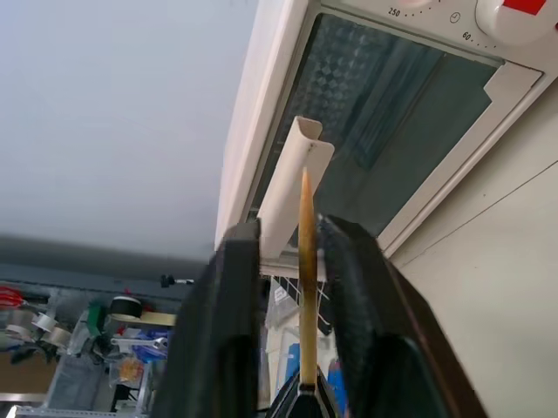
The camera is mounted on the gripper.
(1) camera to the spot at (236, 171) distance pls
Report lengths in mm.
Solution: 298 mm
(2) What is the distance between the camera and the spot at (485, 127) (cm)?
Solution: 25.4 cm
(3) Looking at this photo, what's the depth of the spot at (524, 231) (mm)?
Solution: 254 mm
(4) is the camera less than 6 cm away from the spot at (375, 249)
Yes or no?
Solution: No
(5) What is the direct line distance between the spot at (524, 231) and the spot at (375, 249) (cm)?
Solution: 24.2 cm
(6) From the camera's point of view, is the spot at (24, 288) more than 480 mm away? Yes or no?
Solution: Yes
